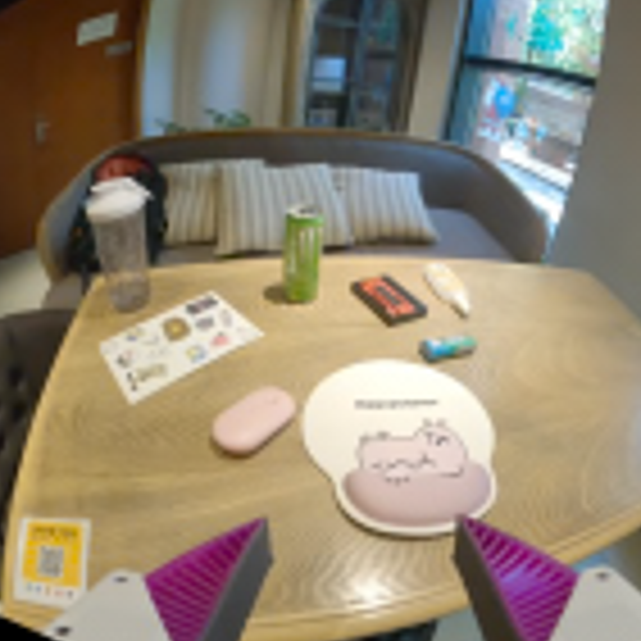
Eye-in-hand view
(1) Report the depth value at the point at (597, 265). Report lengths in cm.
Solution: 120.3 cm, roughly.
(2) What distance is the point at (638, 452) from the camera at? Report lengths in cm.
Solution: Looks like 40.1 cm.
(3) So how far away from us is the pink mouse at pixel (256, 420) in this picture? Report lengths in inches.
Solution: I'd estimate 16.5 in.
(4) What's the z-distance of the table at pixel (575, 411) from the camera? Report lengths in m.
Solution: I'd say 0.466 m.
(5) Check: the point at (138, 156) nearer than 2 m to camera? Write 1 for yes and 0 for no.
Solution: 1
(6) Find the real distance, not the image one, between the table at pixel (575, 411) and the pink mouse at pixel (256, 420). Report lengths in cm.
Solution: It's about 43.0 cm.
